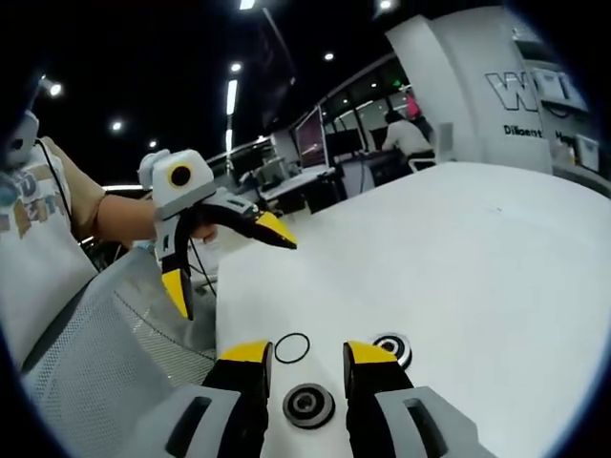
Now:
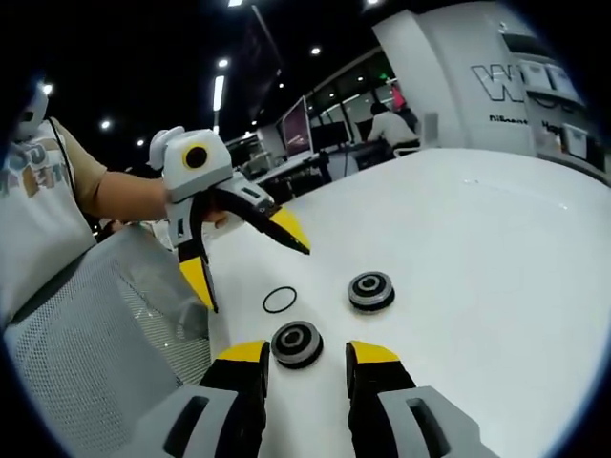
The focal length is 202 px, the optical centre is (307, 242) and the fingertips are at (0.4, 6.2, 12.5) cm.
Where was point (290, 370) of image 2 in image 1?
[305, 429]
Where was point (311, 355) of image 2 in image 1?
[325, 418]
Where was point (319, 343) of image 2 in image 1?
[332, 406]
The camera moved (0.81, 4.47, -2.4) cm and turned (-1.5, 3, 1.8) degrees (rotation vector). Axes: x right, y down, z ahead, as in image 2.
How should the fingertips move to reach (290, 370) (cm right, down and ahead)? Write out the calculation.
Match in image 1: (305, 429)
Lens distortion: too large to triangulate
Estimated depth ~ 14.0 cm
Right of the camera ~ -1.4 cm
Down from the camera ~ 10.4 cm
Offset = (right, down, depth) - fingertips = (-1.4, 10.4, 14.0) - (0.4, 6.2, 12.5) = (-1.8, 4.2, 1.5) cm
Between the fingers? no
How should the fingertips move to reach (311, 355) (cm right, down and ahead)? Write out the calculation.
Match in image 1: (325, 418)
Lens distortion: too large to triangulate
Estimated depth ~ 13.6 cm
Right of the camera ~ 0.3 cm
Down from the camera ~ 8.6 cm
Offset = (right, down, depth) - fingertips = (0.3, 8.6, 13.6) - (0.4, 6.2, 12.5) = (-0.1, 2.4, 1.1) cm
Between the fingers? no
